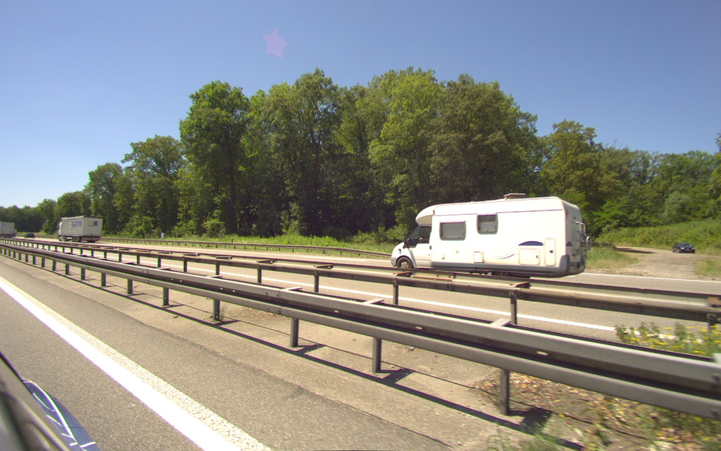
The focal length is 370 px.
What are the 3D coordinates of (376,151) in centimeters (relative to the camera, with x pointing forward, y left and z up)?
(4753, -266, 895)

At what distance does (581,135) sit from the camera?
50.6m

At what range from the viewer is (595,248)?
1015 centimetres

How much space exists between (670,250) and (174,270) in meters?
15.8

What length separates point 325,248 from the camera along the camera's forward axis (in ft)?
105

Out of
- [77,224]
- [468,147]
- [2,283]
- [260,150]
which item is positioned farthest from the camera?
[260,150]

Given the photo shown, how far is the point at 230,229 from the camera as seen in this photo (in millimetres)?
63272

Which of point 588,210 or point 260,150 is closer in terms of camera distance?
point 588,210

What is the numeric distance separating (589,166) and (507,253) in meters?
49.9

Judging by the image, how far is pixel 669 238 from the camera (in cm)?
997

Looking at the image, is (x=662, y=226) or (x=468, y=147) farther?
(x=468, y=147)

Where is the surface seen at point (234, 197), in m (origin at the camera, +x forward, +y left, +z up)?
(72.39, 23.28, 5.01)

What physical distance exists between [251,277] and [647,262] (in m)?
11.1

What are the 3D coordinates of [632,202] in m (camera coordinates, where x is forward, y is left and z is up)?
(9.67, -7.17, 0.56)

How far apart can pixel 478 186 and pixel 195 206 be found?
6123 centimetres

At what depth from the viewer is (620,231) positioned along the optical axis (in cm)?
981

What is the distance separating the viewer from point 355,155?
206ft

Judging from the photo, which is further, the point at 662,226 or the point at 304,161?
the point at 304,161

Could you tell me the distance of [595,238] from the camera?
10178mm

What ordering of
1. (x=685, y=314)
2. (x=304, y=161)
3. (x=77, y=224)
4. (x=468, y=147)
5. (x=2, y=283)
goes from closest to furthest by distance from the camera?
1. (x=685, y=314)
2. (x=2, y=283)
3. (x=468, y=147)
4. (x=304, y=161)
5. (x=77, y=224)

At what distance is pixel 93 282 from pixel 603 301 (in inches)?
487

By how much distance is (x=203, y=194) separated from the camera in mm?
77806

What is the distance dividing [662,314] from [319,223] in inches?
2011
